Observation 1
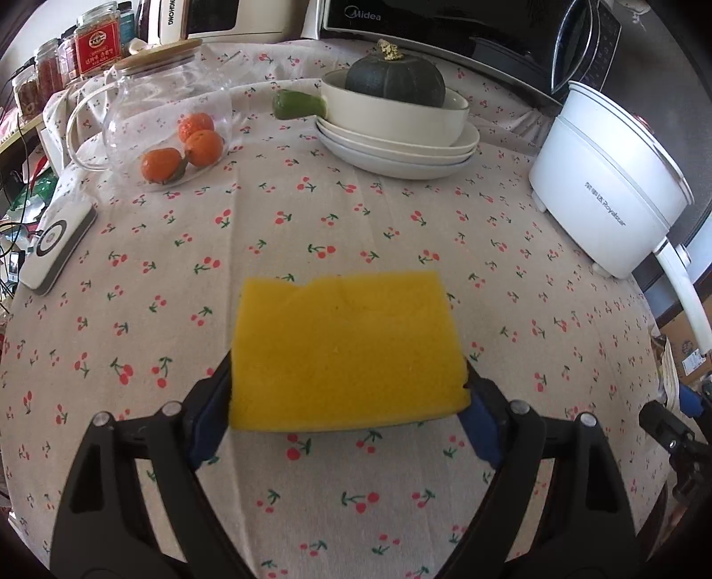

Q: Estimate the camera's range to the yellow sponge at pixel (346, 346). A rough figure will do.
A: 9 cm
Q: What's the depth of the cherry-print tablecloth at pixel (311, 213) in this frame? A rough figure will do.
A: 20 cm
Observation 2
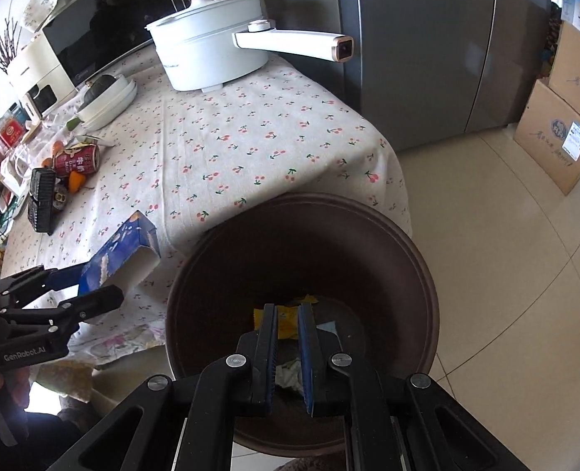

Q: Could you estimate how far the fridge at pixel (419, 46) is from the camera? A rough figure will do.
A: 36 cm
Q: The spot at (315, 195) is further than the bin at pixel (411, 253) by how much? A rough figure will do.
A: 5 cm
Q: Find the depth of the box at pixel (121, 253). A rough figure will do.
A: 16 cm
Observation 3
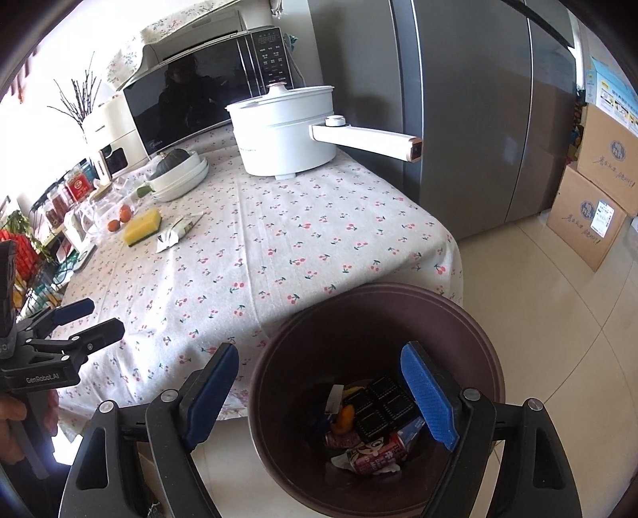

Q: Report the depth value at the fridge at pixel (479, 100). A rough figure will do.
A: 34 cm
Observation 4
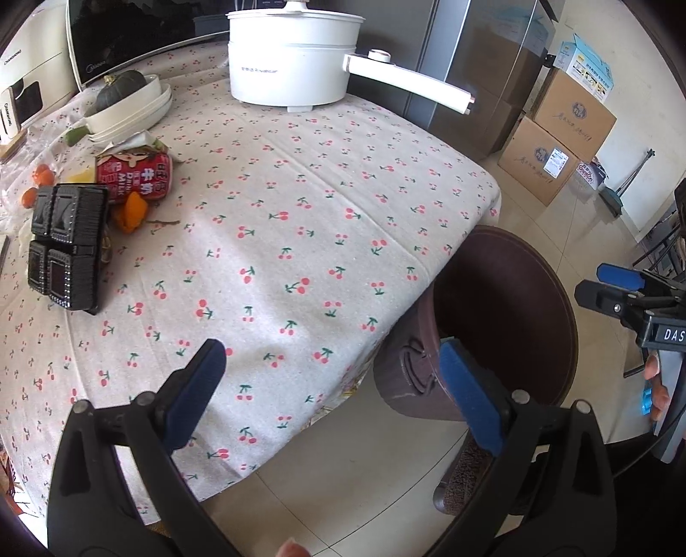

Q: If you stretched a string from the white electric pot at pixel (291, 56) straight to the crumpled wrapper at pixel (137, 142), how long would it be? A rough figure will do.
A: 25 cm
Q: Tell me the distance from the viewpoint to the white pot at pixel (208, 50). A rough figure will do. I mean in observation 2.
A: 34 cm
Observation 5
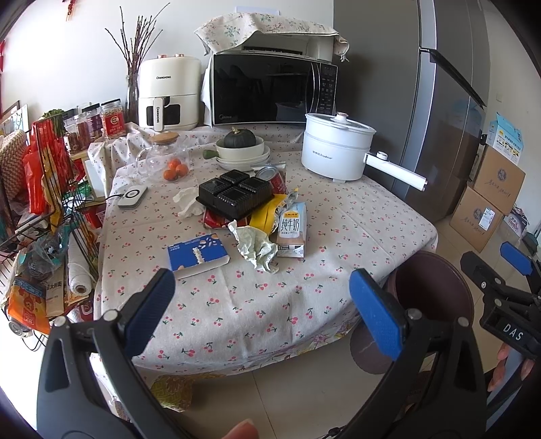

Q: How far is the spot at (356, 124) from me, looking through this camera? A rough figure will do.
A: 62 cm
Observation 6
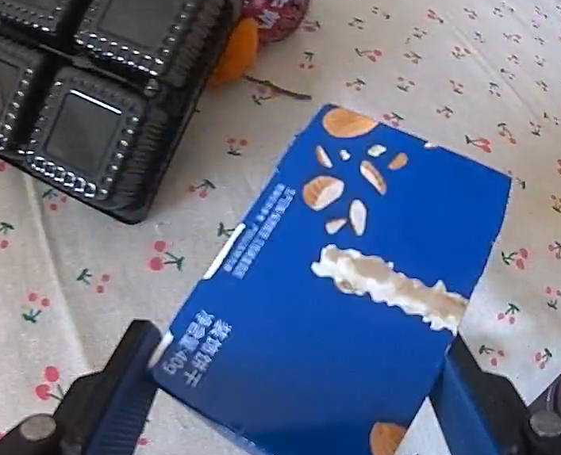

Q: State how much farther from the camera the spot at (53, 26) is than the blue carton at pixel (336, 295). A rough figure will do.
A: 7 cm
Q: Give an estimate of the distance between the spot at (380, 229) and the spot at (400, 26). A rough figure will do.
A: 25 cm
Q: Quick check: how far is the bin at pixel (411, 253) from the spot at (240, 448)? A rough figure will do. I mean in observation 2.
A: 48 cm
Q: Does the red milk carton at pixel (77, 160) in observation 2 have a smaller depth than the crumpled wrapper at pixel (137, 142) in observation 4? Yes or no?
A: No
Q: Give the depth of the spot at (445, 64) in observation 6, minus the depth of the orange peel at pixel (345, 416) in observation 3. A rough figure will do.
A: -7 cm
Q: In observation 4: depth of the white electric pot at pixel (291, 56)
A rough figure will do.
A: 28 cm
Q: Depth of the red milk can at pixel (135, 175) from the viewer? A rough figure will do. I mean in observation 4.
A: 19 cm
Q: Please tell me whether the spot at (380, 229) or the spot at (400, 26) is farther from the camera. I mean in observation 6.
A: The spot at (400, 26)
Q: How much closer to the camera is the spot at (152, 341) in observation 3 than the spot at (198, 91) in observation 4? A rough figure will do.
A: 16 cm
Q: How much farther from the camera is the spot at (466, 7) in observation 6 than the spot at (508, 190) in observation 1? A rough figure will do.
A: 7 cm
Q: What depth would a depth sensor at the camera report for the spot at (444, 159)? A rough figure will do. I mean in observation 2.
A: 63 cm
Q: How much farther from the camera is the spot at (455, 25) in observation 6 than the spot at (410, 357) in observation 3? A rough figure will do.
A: 23 cm
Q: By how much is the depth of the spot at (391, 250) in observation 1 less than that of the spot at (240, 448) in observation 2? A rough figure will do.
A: 18 cm
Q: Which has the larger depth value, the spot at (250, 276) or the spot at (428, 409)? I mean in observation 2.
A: The spot at (250, 276)
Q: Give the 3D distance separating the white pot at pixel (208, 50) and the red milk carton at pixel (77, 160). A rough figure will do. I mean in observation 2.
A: 29 cm
